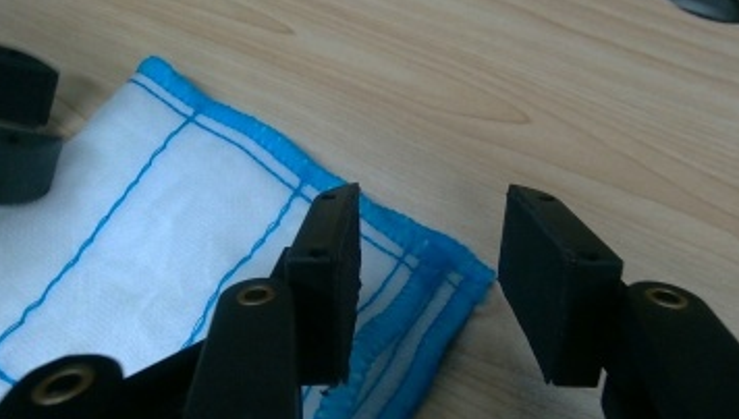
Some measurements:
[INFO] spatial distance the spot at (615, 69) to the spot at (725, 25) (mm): 51
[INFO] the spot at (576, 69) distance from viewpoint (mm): 160
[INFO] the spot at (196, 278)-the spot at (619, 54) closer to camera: spot at (196, 278)
